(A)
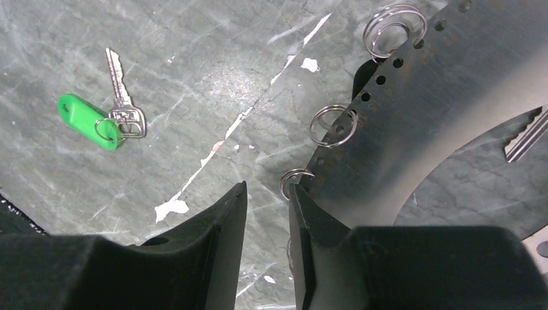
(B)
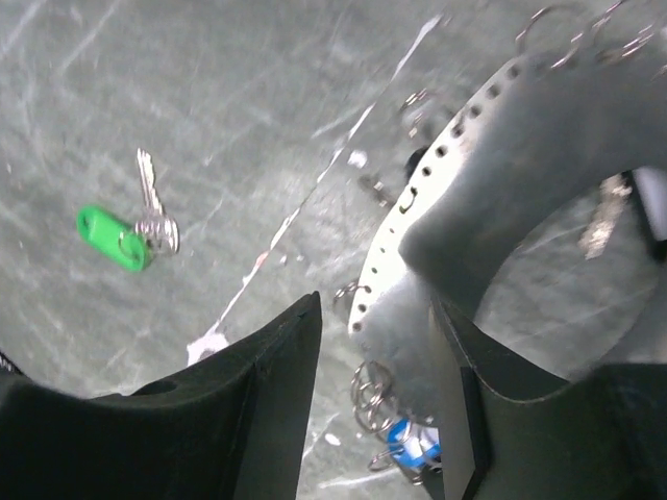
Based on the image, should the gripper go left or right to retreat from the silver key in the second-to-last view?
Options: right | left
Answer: left
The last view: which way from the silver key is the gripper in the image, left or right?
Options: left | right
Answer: left
